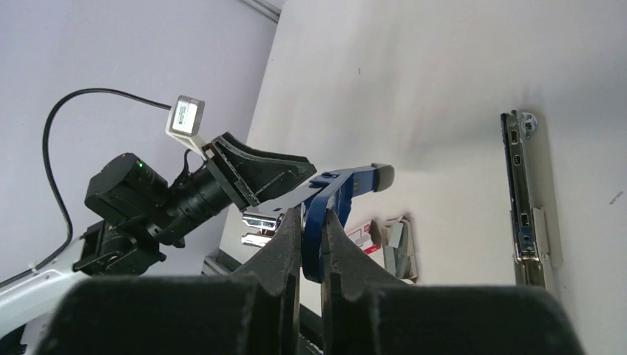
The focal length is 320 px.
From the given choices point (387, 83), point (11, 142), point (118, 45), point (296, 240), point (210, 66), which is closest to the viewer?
point (296, 240)

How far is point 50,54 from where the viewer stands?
65.7 centimetres

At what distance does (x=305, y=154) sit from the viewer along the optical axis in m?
0.616

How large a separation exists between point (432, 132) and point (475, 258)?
0.527ft

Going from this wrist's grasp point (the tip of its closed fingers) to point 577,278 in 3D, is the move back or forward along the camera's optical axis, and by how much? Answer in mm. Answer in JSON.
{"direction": "forward", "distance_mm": 104}

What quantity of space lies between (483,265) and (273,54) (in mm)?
754

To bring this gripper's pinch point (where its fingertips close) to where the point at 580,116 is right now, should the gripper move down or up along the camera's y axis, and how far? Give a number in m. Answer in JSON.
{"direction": "up", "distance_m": 0.072}

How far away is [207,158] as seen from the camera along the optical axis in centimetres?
35.1

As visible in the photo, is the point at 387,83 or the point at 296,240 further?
the point at 387,83

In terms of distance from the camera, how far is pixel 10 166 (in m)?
0.632

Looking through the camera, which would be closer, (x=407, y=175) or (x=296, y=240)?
(x=296, y=240)

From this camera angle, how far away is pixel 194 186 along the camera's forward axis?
0.359 metres

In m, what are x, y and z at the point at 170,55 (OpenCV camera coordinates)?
(-0.366, -0.307, 0.791)

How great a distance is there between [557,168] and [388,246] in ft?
0.647

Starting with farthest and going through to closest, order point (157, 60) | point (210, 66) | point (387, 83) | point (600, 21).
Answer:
1. point (210, 66)
2. point (157, 60)
3. point (387, 83)
4. point (600, 21)

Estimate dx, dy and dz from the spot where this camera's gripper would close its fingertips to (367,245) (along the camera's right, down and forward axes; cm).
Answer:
(6.8, 7.2, 26.8)

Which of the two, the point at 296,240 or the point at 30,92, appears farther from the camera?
the point at 30,92

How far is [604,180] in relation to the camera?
256 mm

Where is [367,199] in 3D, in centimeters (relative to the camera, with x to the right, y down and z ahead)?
(7.4, 3.1, 45.8)

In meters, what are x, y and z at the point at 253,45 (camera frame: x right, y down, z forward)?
(-0.181, -0.384, 0.919)

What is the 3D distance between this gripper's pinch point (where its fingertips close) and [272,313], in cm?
10.9

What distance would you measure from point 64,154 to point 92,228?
0.400 m

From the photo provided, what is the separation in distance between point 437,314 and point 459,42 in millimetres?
446

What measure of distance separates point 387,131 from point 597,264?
279 mm

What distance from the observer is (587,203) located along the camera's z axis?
0.856 feet

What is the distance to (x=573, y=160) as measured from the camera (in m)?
0.275

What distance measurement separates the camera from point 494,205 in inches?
12.54
